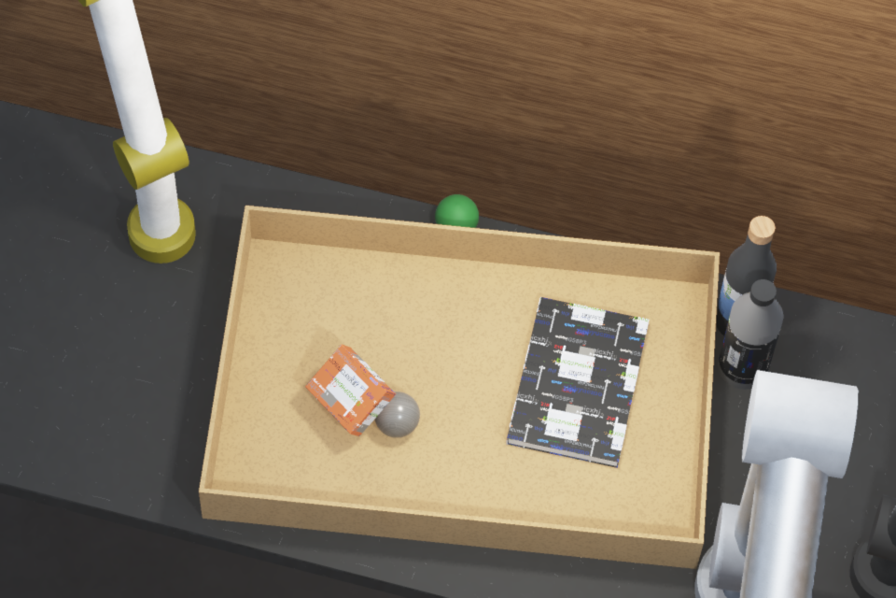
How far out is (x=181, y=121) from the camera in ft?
13.21

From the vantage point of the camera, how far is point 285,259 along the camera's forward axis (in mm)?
3288

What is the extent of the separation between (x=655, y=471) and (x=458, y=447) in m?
0.24

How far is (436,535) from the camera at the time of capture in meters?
3.09

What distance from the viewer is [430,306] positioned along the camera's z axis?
3.26 metres

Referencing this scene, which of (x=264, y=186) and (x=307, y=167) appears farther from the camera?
(x=307, y=167)

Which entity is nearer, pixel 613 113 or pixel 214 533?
pixel 214 533

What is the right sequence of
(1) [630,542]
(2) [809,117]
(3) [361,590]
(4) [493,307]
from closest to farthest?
(1) [630,542]
(4) [493,307]
(2) [809,117]
(3) [361,590]

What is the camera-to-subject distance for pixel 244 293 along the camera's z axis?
3.26 meters

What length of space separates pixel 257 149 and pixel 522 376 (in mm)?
986

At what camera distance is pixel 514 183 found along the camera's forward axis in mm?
3926

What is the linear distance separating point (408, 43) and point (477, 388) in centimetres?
67.9

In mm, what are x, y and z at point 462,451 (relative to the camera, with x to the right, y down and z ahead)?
(18, 188, 3161)

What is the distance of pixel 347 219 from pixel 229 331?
21.6cm

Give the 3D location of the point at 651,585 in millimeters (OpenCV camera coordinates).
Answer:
(245, 343, 3084)

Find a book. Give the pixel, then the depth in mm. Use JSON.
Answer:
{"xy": [578, 382], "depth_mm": 3193}

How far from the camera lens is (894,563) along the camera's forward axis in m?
3.00

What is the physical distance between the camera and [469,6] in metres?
3.56
